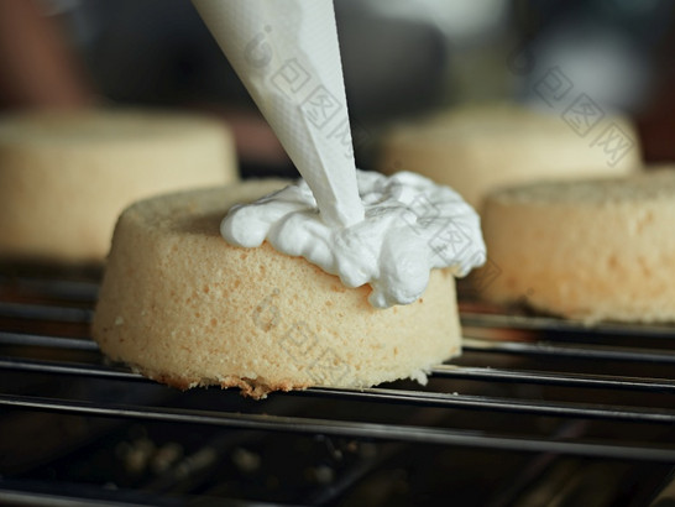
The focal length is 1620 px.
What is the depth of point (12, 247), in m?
0.627
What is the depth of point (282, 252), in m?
0.452
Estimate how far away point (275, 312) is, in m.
0.454
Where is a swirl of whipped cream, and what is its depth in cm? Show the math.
Position in the image: (376, 240)
Endpoints: (223, 223), (482, 242)
Size in pixels = √((482 − 223)² + (242 − 223)²) = 260 px
Real size ≈ 7.2 cm
Depth = focal length × real size ÷ size in pixels = 1620 × 7.2 ÷ 260 = 44.9 cm
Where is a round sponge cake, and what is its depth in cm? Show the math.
Position in the image: (252, 307)
Endpoints: (106, 275), (455, 354)
Size in pixels = √((455 − 106)² + (354 − 275)²) = 358 px
Real size ≈ 10.2 cm
Depth = focal length × real size ÷ size in pixels = 1620 × 10.2 ÷ 358 = 46.2 cm
